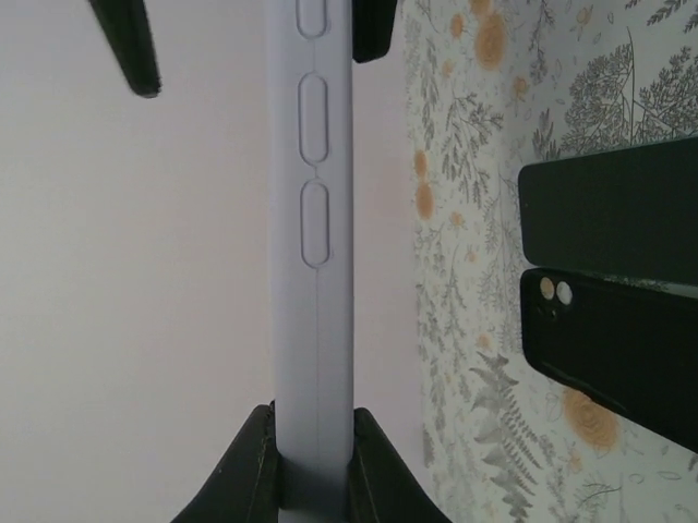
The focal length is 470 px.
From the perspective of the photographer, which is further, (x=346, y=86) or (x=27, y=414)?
(x=27, y=414)

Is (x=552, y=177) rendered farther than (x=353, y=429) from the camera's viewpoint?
Yes

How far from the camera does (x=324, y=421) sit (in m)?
0.070

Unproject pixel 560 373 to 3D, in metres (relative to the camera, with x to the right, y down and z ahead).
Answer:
(0.146, 0.078, 0.342)

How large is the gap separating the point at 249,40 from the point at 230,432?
427mm

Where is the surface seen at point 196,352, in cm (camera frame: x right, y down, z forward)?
(-16.8, 10.0, 50.6)

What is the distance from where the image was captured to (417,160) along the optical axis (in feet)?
1.711

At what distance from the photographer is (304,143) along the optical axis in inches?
2.54

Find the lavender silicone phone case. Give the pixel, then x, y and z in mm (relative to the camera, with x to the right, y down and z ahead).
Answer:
(311, 274), at (-5, 2, 67)

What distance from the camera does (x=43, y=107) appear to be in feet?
1.396

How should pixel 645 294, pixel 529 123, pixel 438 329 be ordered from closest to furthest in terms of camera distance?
1. pixel 645 294
2. pixel 529 123
3. pixel 438 329

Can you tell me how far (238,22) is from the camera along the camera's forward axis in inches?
18.26

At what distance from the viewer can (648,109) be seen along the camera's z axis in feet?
0.848

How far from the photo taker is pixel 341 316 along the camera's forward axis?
68 millimetres

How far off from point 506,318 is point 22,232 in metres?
0.463

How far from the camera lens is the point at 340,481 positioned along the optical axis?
0.072m

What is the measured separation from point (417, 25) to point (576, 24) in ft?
0.727

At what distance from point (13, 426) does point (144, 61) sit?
55.0 centimetres
